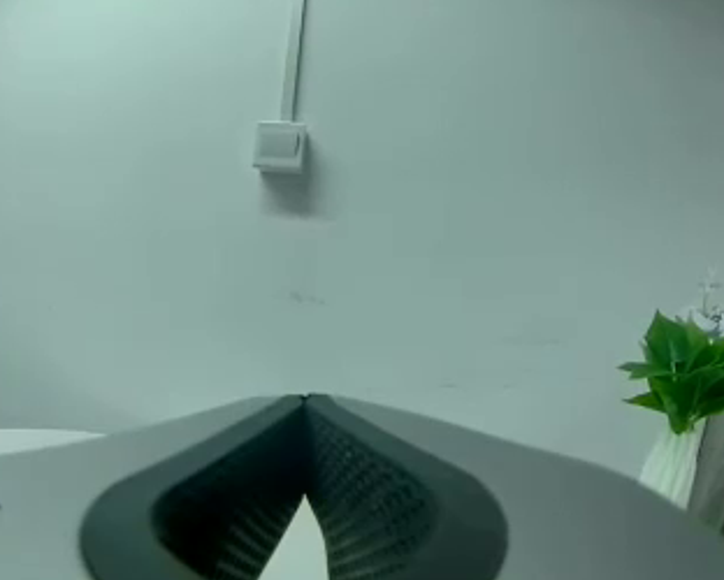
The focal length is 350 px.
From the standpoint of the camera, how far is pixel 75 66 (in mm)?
570

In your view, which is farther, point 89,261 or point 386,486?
point 89,261

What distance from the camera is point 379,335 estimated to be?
2.038 feet

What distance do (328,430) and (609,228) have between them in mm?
726

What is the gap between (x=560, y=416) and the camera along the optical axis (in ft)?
2.09

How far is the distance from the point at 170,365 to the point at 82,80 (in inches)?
27.47

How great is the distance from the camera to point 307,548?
41.9 cm

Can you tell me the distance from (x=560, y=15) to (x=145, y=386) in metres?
1.18

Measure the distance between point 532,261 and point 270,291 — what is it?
1.561ft

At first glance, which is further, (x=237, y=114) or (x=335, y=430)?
(x=237, y=114)

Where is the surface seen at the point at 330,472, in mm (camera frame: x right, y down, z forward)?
(-8, 52, 97)

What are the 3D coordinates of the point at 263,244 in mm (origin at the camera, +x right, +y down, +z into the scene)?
(-176, -79, 608)

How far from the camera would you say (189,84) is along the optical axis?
58.1 cm

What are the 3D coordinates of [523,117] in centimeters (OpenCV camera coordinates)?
(31.6, -31.7, 59.5)

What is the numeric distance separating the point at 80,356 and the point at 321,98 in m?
0.74

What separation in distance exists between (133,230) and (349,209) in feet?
1.42

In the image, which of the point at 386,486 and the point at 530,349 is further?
the point at 530,349

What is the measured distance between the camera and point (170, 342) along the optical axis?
2.034 ft

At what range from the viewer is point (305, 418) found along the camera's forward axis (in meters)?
0.10

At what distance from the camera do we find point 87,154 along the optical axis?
0.59 metres

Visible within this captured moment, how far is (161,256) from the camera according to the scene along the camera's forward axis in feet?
1.99
